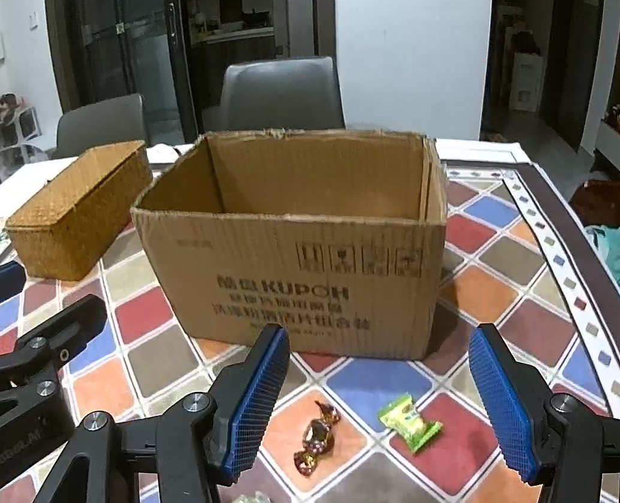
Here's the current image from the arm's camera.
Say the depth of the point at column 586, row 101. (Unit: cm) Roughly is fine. 198 centimetres
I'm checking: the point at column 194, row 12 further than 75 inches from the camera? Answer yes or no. Yes
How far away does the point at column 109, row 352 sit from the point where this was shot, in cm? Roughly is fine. 35 centimetres
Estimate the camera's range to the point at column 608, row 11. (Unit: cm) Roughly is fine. 142 centimetres
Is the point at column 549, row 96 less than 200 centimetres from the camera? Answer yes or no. No
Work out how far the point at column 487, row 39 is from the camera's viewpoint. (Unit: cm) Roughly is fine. 112 centimetres
